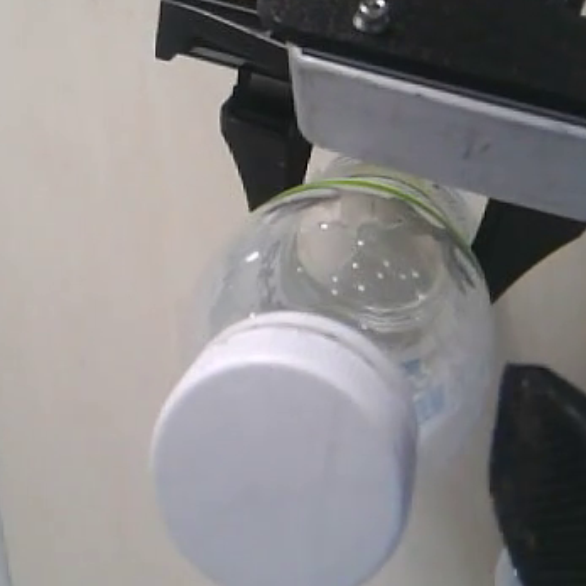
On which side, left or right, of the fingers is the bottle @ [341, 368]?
Right.
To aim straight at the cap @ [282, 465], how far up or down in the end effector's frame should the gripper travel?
Down: 0.6 cm.
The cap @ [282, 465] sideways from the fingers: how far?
Right: 0.5 cm.
